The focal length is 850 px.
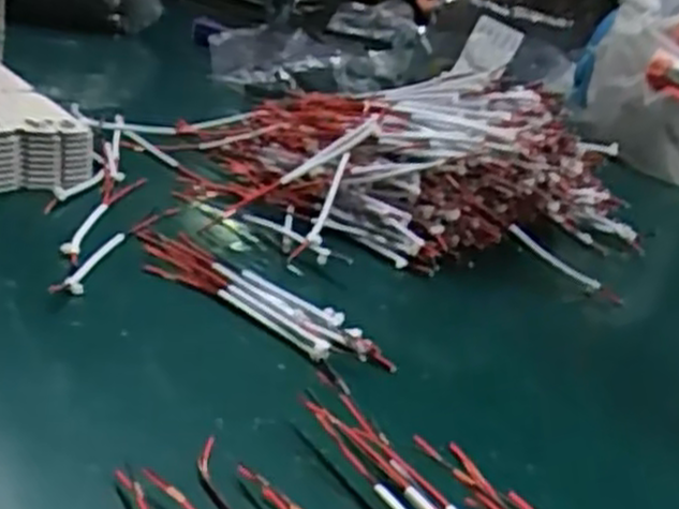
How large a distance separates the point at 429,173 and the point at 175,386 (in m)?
0.24

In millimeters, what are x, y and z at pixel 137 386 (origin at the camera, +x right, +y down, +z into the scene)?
(-91, 60, 384)

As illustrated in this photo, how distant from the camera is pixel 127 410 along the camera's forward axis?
0.36 m

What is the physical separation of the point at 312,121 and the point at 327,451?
308 mm

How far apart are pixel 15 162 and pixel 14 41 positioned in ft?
1.39

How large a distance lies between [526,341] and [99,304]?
346 millimetres

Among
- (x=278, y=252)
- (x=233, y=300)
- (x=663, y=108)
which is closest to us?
(x=233, y=300)

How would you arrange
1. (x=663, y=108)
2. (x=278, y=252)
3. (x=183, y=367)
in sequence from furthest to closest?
(x=663, y=108)
(x=278, y=252)
(x=183, y=367)

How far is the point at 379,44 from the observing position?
0.99 m

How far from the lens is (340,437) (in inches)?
13.77

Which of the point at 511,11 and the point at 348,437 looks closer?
the point at 348,437

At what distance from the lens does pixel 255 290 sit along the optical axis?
46.8cm

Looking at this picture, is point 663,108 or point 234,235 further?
point 663,108

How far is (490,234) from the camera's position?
0.56 m

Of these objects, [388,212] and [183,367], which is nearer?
[183,367]

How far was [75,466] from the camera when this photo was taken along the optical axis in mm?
323

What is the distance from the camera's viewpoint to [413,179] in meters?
0.55

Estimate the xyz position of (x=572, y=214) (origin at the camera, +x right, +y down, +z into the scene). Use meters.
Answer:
(0.179, -0.031, 0.652)

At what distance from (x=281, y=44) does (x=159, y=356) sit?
0.56m

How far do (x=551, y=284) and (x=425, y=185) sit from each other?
0.14 meters

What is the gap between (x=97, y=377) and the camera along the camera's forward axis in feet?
1.26

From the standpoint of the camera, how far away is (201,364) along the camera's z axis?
40.5 centimetres

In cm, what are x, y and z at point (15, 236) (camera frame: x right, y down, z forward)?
(-18.5, -1.0, 48.5)
